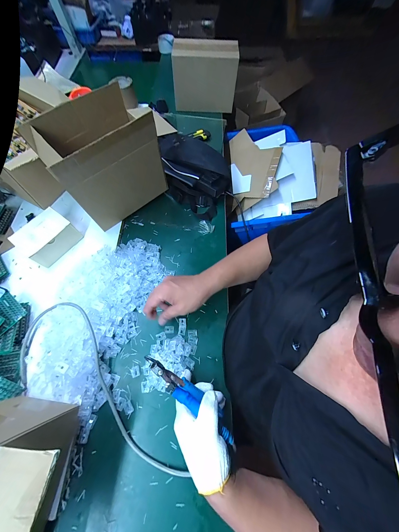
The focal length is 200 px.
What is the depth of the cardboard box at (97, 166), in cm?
49.2
